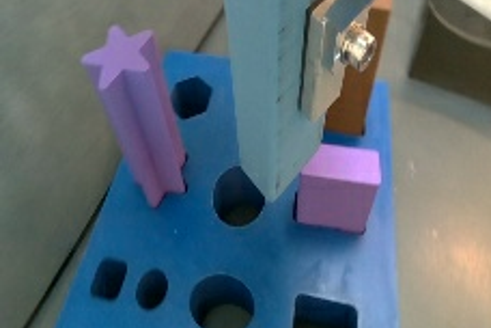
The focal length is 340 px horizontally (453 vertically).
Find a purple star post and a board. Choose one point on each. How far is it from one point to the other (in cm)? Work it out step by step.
Purple star post: at (141, 113), depth ≈ 22.0 cm
Board: at (257, 285), depth ≈ 24.0 cm
Difference in the image plane ≈ 11.8 cm
Depth difference = 24.0 − 22.0 = 2.0 cm
Distance = √(difference in the image plane² + depth difference²) = √(11.8² + 2.0²) = 12.0 cm
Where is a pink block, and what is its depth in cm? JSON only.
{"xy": [339, 188], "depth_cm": 22.6}
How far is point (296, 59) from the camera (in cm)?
13.6
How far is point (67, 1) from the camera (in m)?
0.325
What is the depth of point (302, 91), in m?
0.151
